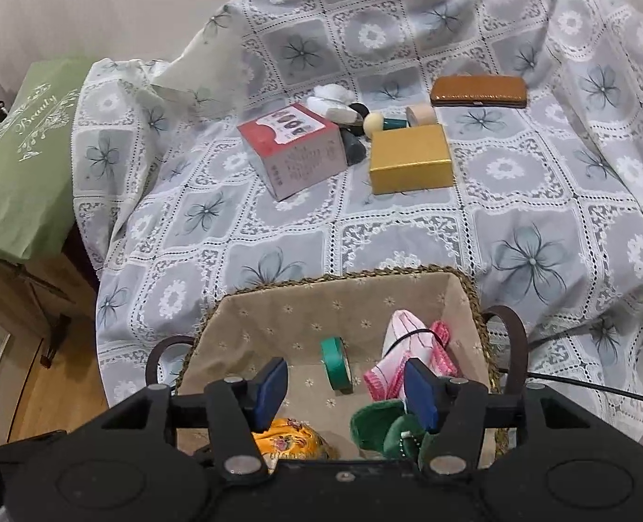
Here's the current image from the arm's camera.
- the surface at (377, 314) distance from lens: 308 mm
- camera-to-surface at (315, 173) distance: 409 mm
- measured distance the surface at (530, 342) to the surface at (417, 447): 159 mm
- the surface at (417, 447) z-depth: 192 mm
- the surface at (524, 209) distance from lens: 283 mm
- the surface at (521, 137) / the surface at (377, 314) distance: 286 mm
- the surface at (521, 137) camera distance: 363 mm
